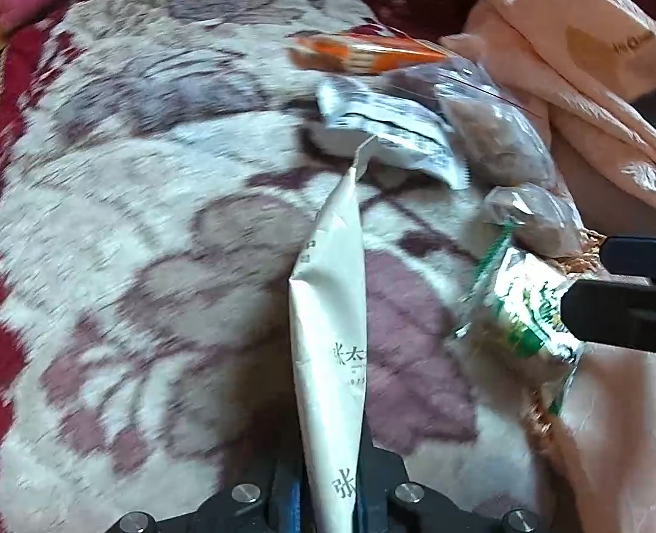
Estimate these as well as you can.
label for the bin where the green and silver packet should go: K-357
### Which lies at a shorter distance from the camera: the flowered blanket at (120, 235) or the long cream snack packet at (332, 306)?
The long cream snack packet

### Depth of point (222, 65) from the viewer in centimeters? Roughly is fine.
21 cm

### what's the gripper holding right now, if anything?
it's holding a long, narrow cream packet with dark writing on it.

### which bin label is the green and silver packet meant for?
it should go in the bin labelled K-357.

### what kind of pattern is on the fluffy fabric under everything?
purple and grey flowers

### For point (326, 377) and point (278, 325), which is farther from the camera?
Point (278, 325)

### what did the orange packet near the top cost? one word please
unknown

